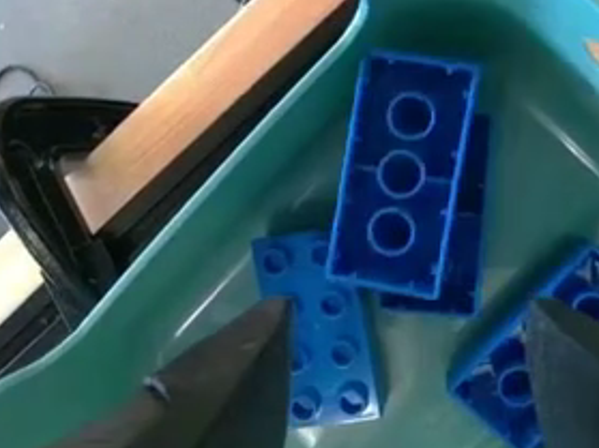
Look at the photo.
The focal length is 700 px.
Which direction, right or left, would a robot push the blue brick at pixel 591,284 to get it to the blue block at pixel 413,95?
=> left
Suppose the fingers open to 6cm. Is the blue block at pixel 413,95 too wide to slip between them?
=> No.
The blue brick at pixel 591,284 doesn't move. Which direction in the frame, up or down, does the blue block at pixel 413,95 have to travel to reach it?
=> down
